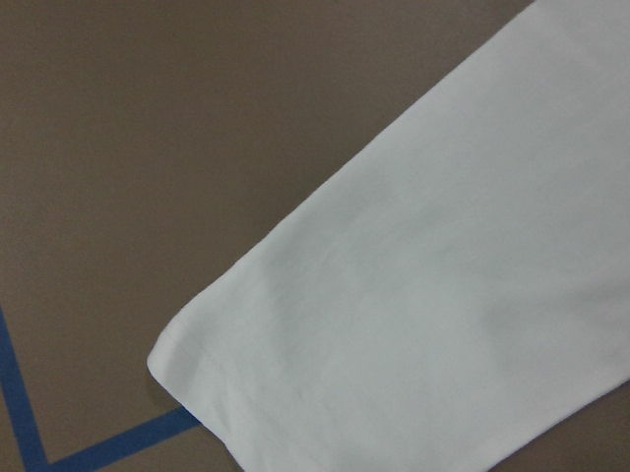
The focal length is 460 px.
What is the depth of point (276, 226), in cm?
21.0
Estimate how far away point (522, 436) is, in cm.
19.1
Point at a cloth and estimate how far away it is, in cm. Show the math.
Location: (434, 310)
Endpoints: (359, 152), (580, 406)
Span in pixels = sqrt((580 - 359)**2 + (406 - 152)**2) = 337 px
Real span ~ 14.6 cm
Depth = focal length * real span / span in pixels = 460 * 14.6 / 337 = 19.9 cm
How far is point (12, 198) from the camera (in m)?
0.218
